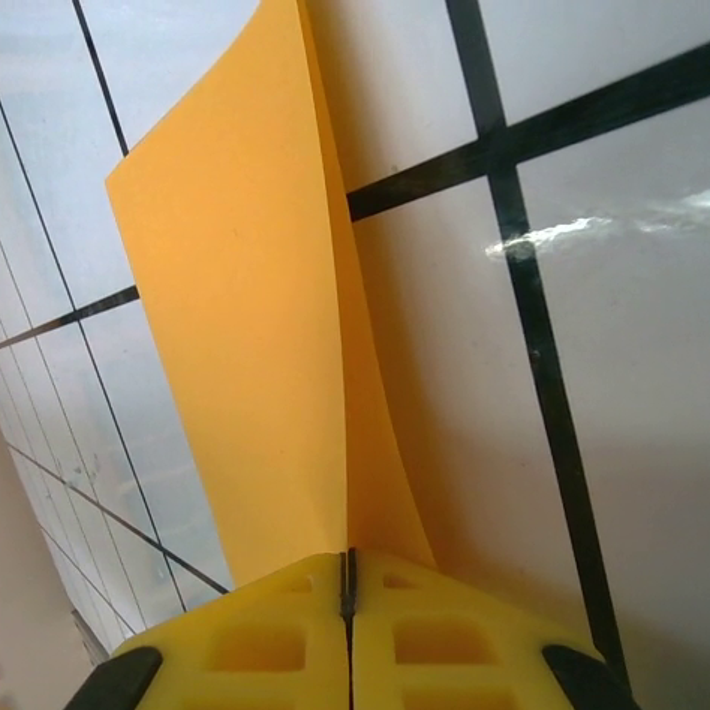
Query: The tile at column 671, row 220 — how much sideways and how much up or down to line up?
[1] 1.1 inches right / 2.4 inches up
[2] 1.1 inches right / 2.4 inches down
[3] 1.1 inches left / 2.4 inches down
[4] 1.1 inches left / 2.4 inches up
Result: 1
